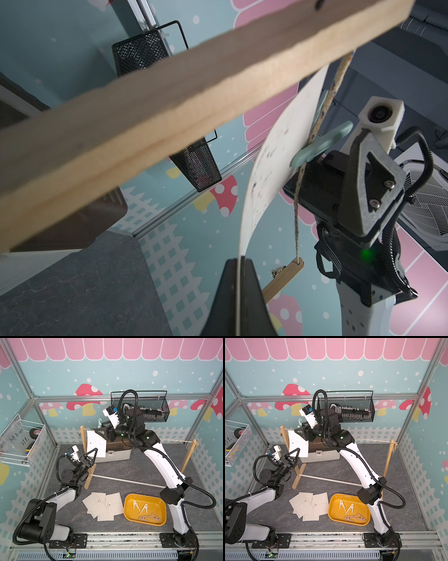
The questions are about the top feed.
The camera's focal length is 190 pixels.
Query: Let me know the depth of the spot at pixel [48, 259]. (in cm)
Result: 29.1
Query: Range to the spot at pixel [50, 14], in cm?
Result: 28.9
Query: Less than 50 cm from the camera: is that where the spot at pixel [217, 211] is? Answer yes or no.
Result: no
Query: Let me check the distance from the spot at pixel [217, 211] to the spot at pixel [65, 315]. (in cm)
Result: 56.9
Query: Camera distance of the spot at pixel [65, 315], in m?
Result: 0.395
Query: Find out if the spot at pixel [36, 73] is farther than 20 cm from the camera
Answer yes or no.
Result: yes
